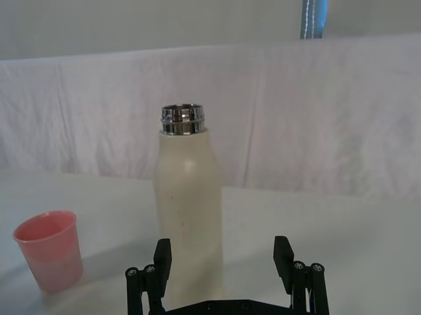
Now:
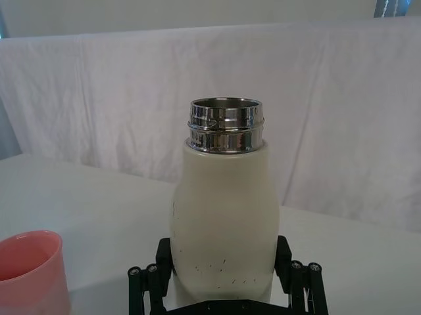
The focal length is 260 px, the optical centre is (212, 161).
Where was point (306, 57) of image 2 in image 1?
[248, 70]
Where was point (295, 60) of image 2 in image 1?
[240, 72]
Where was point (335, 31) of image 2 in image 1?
[267, 50]
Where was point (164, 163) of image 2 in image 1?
[140, 164]
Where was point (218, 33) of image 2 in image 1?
[178, 53]
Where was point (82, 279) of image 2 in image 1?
[87, 251]
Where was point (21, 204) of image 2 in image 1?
[17, 207]
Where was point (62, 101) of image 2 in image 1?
[40, 117]
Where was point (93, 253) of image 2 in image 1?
[92, 234]
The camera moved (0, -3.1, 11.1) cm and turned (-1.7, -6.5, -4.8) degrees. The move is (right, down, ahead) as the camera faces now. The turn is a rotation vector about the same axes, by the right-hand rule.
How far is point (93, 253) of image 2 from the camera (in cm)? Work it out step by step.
In image 1: (92, 234)
Lens distortion: small
With the camera's turn undone = (92, 234) rotated by (1.7, 6.5, 4.8) degrees = (122, 214)
Shift in y = 214 − 253 = -39 px
Pixels from centre = 214 − 161 = 53 px
Depth = (focal length × move down − pixels from centre × move ahead) ÷ shift = (260 × (-3.1) − 53 × 11.1) ÷ (-39) = (-806 − 588.3) ÷ (-39) = -1394.3 ÷ (-39) = 35.8 cm
